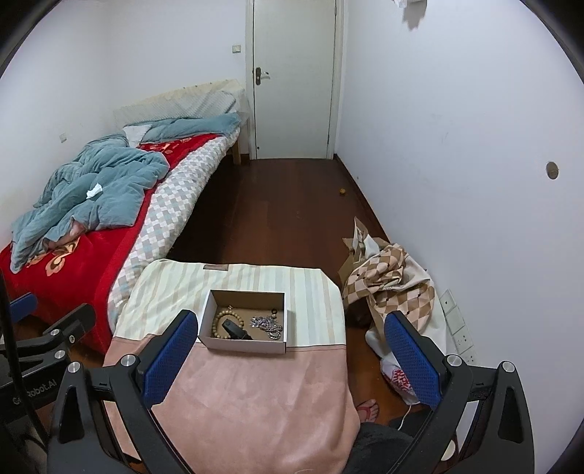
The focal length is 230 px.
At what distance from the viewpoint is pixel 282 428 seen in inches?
12.98

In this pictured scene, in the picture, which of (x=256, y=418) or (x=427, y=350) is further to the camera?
(x=256, y=418)

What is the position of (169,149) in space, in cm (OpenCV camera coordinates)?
(-89.3, -72.2, 136.8)

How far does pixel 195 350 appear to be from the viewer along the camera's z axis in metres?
0.443

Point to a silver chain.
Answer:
[268,325]

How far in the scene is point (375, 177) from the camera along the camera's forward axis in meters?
1.423

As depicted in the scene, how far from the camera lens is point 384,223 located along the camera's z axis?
1.359 m

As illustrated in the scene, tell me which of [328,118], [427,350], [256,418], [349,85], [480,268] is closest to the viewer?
[427,350]

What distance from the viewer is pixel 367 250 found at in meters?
1.035

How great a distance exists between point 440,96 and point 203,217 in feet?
5.327

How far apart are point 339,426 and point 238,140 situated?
2502mm

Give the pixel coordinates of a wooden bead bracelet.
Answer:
(220,321)

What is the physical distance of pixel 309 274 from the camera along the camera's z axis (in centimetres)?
61.5

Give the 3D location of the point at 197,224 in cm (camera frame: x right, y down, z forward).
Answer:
(-66.0, -16.8, 150.1)

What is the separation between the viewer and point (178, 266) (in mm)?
626

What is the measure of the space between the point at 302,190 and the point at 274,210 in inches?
14.62

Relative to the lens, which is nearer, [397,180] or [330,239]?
[397,180]

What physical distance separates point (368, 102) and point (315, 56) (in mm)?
918

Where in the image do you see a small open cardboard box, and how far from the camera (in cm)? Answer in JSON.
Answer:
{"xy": [245, 344], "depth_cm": 41.5}

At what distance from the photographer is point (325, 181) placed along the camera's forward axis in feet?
6.594
